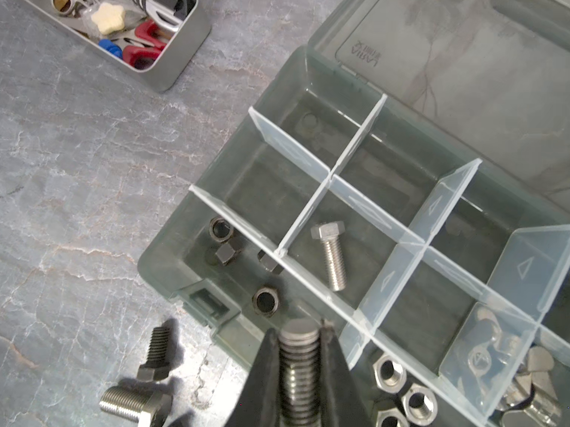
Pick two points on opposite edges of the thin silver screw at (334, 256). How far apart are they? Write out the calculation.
Actual span: about 5.0 cm
Endpoints: (325, 223), (343, 289)
Apparent span = sqrt((343 - 325)^2 + (289 - 223)^2) = 68 px
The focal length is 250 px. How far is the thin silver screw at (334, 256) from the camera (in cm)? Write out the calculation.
Depth = focal length * actual span / apparent span = 250 * 5.0 / 68 = 18.4 cm
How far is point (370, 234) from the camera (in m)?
0.210
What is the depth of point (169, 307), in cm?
21.4
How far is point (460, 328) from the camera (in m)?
0.197
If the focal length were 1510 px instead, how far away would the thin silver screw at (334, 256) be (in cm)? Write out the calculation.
Depth = focal length * actual span / apparent span = 1510 * 5.0 / 68 = 111.0 cm
